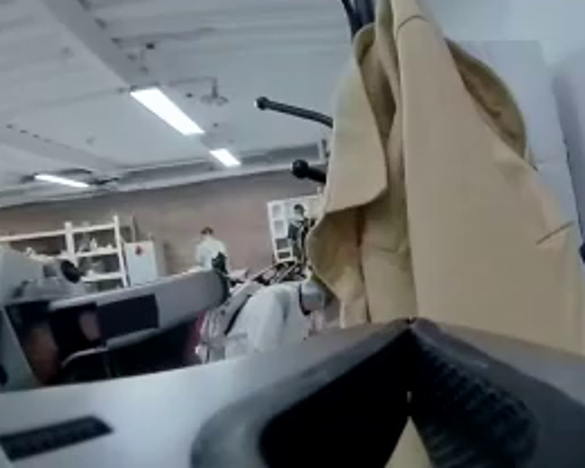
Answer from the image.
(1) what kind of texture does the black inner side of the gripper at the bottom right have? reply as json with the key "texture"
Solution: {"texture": "bumpy grid"}
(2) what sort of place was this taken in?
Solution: an indoor workshop or lab
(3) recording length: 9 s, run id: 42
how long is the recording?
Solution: 9 s
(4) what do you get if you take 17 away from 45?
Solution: taking 17 away from 45 leaves 28.
(5) Which has the larger distance to the camera, the spot at pixel (457, 28) or the jacket seen at (451, 192)?
Solution: The spot at pixel (457, 28).
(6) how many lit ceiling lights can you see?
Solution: three
